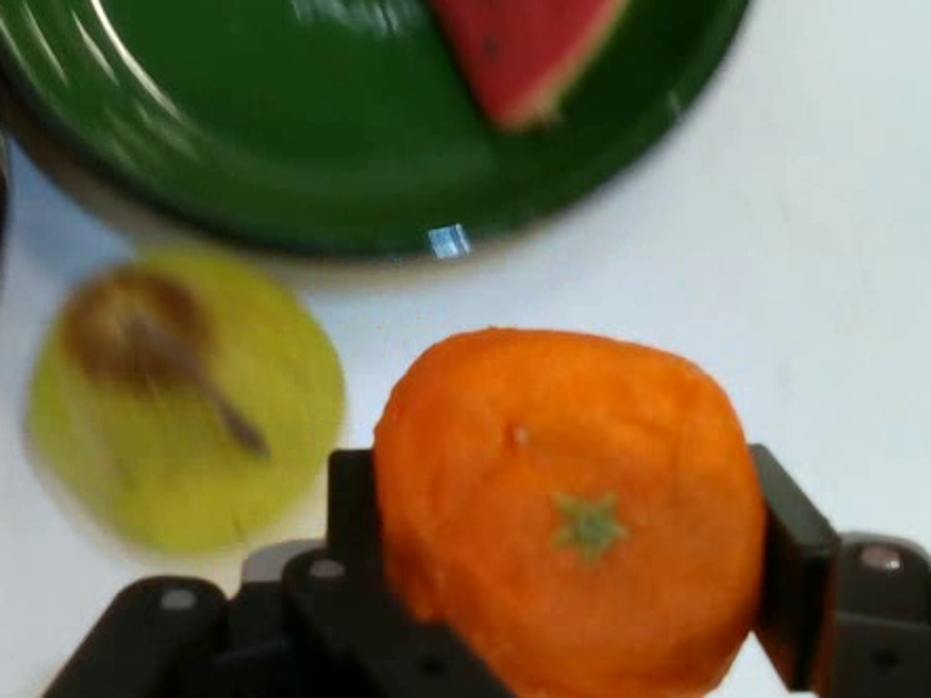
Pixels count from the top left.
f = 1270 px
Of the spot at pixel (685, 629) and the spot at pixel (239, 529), the spot at pixel (239, 529) is lower.
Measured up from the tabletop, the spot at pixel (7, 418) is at 0.0 centimeters.
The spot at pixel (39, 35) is 1.7 centimeters above the tabletop.
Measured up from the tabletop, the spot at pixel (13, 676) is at 0.0 centimeters.
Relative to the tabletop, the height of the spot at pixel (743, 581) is 20.0 centimeters.
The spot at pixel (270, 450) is 6.6 centimeters above the tabletop.
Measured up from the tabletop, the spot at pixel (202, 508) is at 5.9 centimeters.
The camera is 34.5 centimeters above the tabletop.
